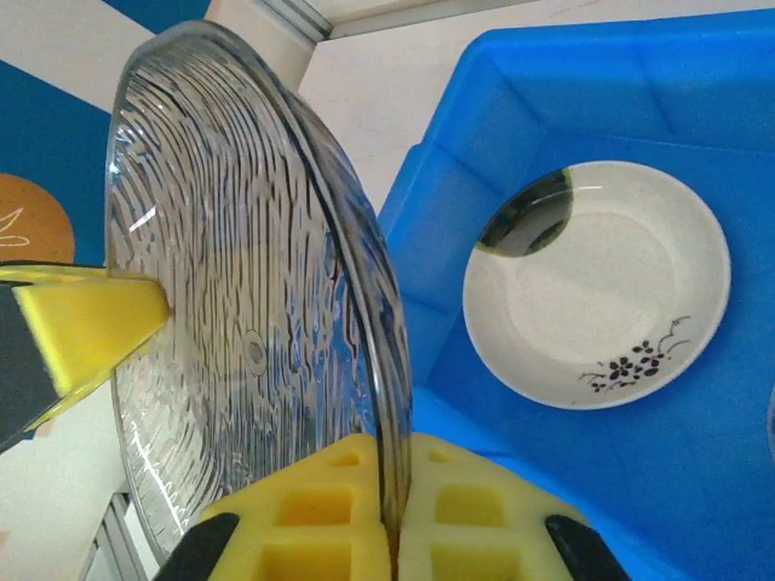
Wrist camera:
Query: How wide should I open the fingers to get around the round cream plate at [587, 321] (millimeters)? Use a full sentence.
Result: The real width of the round cream plate at [587, 321] is roughly 148 mm.
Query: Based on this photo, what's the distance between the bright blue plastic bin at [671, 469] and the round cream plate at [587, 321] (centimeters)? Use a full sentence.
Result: Going straight from the bright blue plastic bin at [671, 469] to the round cream plate at [587, 321] covers 8.8 cm.
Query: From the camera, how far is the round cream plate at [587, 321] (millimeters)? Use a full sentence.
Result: Seen from the camera, the round cream plate at [587, 321] lies at a depth of 284 mm.
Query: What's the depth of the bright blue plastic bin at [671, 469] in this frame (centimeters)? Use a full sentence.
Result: The bright blue plastic bin at [671, 469] is at a depth of 24.1 cm.
